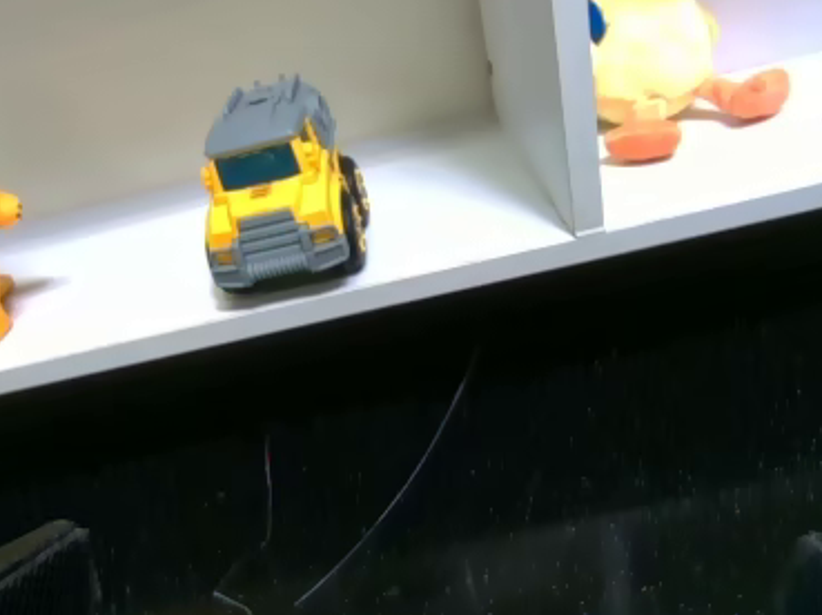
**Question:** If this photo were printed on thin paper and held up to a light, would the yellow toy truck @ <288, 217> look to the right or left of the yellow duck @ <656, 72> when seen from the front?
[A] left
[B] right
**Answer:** [A]

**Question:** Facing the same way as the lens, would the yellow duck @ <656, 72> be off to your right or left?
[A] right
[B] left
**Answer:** [A]

